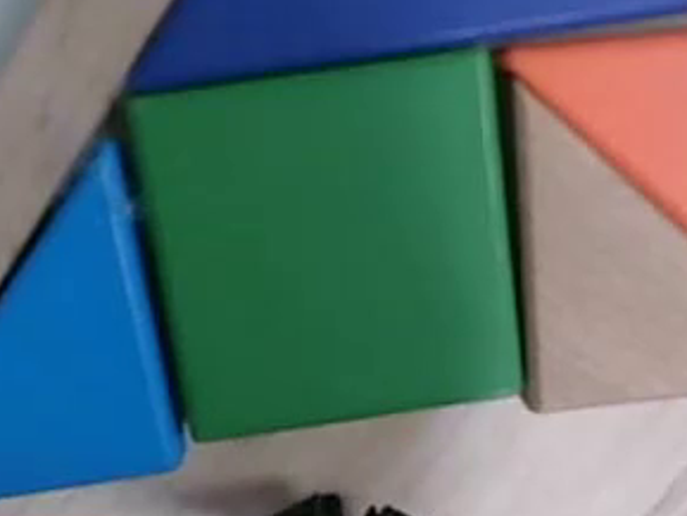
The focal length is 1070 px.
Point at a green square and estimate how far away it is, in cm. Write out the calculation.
Pixel: (326, 224)
Opposite edges: (159, 271), (505, 218)
Span in pixels = √((505 - 159)² + (271 - 218)²) = 350 px
Real span ≈ 3.6 cm
Depth = focal length · real span / span in pixels = 1070 · 3.6 / 350 = 11.0 cm
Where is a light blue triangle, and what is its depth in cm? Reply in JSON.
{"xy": [53, 400], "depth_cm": 11.5}
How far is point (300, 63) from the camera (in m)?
0.107
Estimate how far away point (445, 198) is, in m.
0.111
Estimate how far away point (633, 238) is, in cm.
11.3
